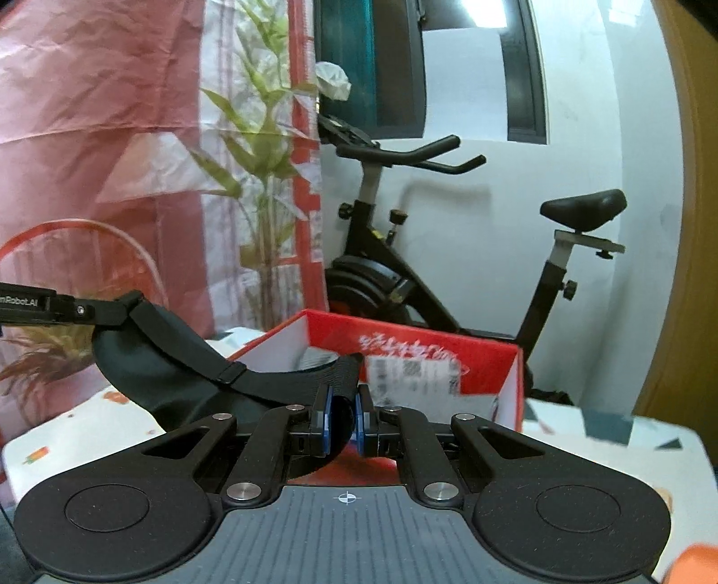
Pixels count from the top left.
What's the depth to pixel [435, 127]? about 1156 mm
Need the closer of pixel [257, 303] and pixel [590, 382] to the camera. pixel [257, 303]
In the actual world, pixel [257, 303] is how far from pixel [228, 259]? about 147 mm
camera to pixel [221, 87] distance pls about 559 mm
Estimate how far pixel [221, 87] lies from pixel [242, 335] in the physical scene. about 554 mm
Nearer to camera: pixel [416, 287], or pixel [228, 259]? pixel [228, 259]
